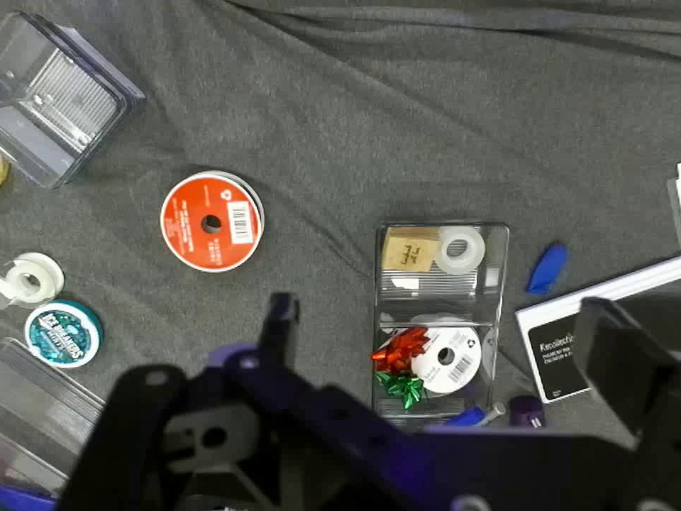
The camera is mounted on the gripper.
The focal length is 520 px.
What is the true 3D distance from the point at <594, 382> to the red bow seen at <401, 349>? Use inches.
15.7 inches

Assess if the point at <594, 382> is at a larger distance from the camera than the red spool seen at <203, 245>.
no

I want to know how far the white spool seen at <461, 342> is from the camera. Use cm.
56.7 centimetres

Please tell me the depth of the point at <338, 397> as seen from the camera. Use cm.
9.6 centimetres

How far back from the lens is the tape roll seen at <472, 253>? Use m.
0.551 metres

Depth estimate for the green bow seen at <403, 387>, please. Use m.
0.553 metres

